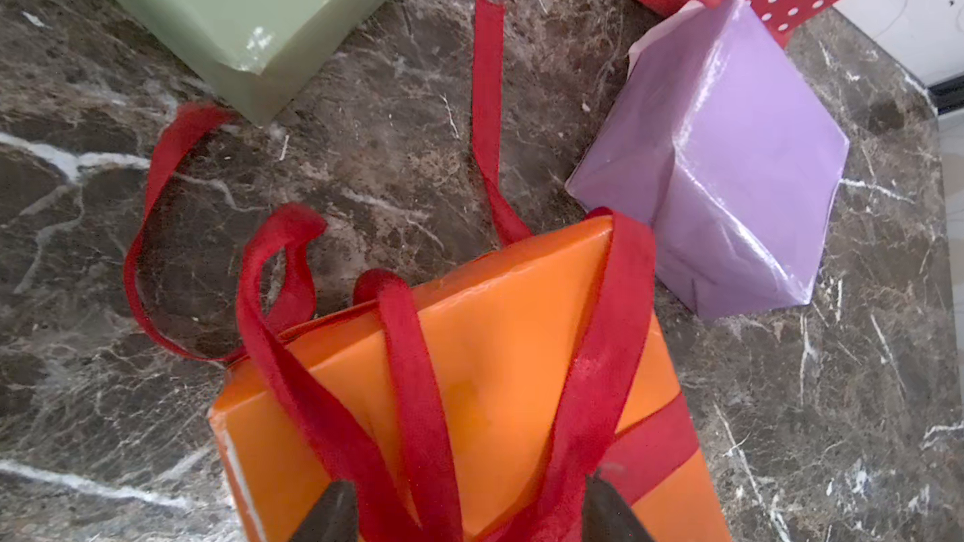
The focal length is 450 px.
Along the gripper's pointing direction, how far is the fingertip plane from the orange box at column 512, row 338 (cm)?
4.5 cm more.

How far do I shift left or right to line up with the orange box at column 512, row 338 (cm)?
1.4 cm right, more or less.

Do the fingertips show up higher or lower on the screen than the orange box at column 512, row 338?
In the picture, the fingertips appear lower than the orange box at column 512, row 338.

